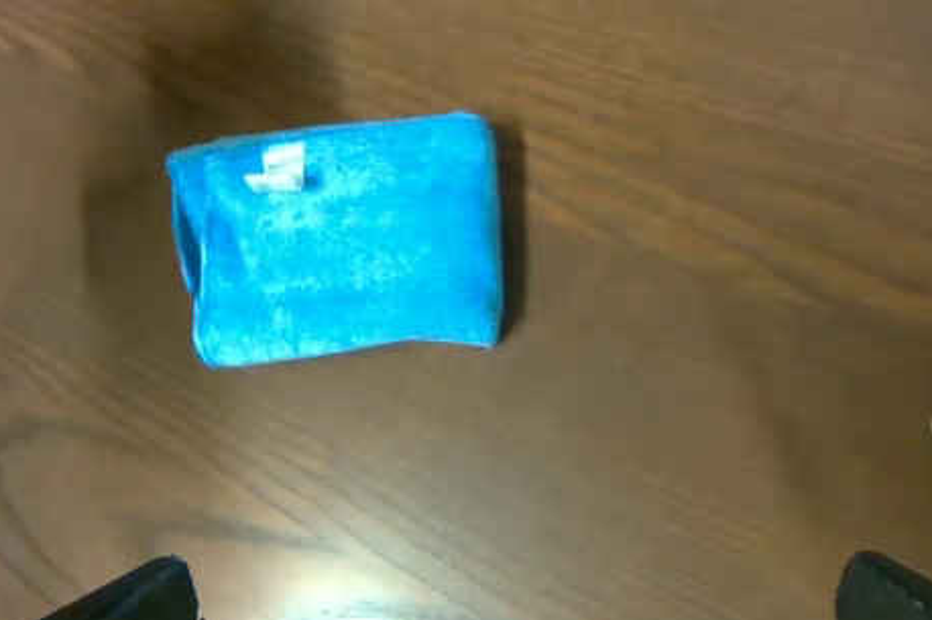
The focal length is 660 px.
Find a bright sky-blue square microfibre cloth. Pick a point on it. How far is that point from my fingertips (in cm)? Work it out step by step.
Where the fingertips would meet: at (505, 605), depth ≈ 9.5 cm
Bright sky-blue square microfibre cloth: at (342, 265), depth ≈ 29.6 cm
Ahead = object depth − fingertip depth = 29.6 − 9.5 = 20.1 cm
Right of the fingertips ≈ -7.3 cm
Down from the fingertips ≈ -7.9 cm
Total distance = √(ahead² + right² + down²) = √(20.1² + (-7.3)² + (-7.9)²) = 22.8 cm
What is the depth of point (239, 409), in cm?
32.8
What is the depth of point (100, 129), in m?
0.388
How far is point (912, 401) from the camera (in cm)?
26.8
